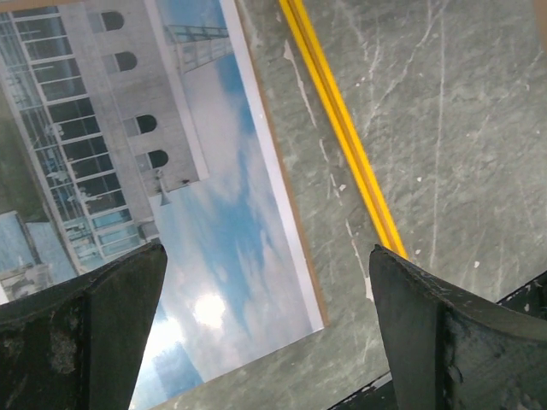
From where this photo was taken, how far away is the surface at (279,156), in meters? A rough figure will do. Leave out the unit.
0.41
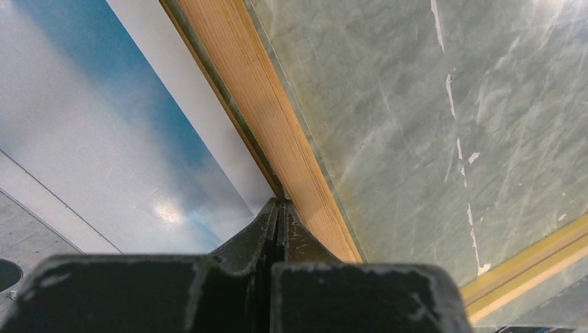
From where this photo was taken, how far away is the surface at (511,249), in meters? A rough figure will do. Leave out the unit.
0.25
